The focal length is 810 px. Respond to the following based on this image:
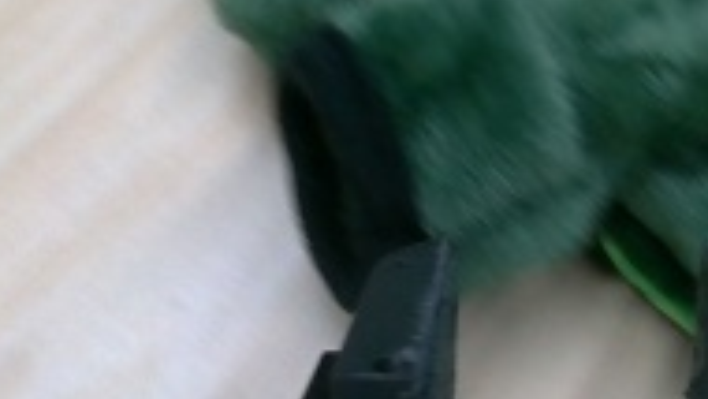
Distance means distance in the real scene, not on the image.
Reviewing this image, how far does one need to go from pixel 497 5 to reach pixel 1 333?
4.54 inches

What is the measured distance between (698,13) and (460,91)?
0.045 m

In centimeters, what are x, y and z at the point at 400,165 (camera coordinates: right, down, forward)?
(0.8, -0.5, 13.5)

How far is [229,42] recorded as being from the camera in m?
0.202

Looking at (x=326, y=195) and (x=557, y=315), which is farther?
(x=557, y=315)

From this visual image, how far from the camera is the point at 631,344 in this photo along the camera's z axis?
16.1 centimetres

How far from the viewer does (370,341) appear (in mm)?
80

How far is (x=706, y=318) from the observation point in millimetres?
98

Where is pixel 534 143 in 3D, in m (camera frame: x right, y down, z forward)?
(0.030, -0.009, 0.134)

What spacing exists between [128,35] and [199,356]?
8.1 centimetres

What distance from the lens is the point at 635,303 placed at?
0.540ft

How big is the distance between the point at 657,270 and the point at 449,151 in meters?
0.054

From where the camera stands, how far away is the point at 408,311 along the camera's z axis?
8.5 centimetres

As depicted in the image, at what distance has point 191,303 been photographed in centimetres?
17.2

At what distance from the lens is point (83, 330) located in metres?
0.171

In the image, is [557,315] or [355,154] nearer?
[355,154]

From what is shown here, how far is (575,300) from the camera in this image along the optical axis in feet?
0.545

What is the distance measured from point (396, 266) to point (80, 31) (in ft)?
0.449

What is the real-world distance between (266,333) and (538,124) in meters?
0.071

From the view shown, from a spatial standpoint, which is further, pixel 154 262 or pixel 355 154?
pixel 154 262

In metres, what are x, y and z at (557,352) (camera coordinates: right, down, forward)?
(0.042, 0.031, 0.161)
